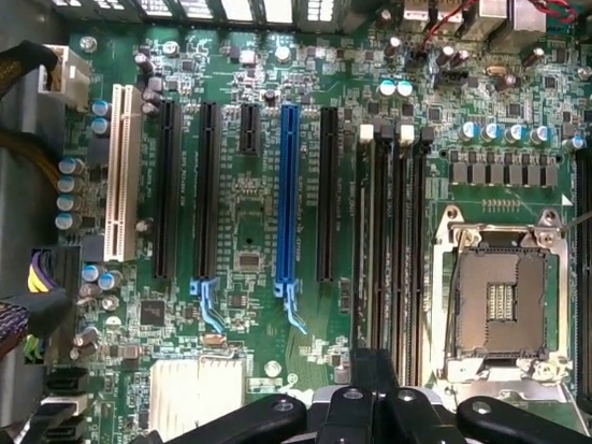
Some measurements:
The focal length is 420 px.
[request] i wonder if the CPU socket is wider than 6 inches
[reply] no
